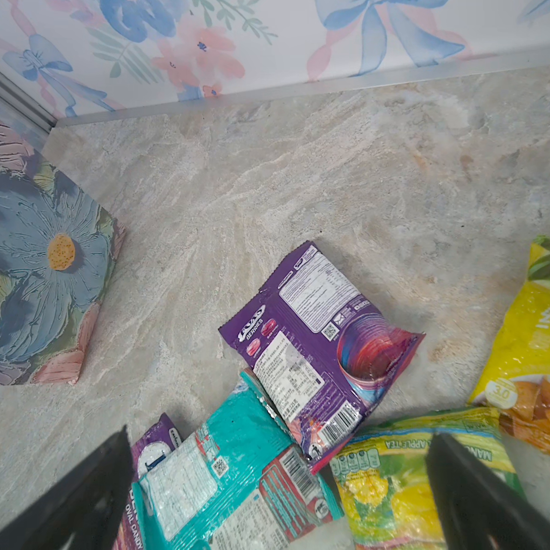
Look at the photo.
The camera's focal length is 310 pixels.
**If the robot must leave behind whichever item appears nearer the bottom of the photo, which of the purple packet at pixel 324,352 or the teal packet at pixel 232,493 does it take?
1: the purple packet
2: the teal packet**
1

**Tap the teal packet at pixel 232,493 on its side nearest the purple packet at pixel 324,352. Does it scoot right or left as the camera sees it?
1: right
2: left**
2

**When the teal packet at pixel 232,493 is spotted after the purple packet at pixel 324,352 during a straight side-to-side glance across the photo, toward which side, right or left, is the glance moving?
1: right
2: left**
2

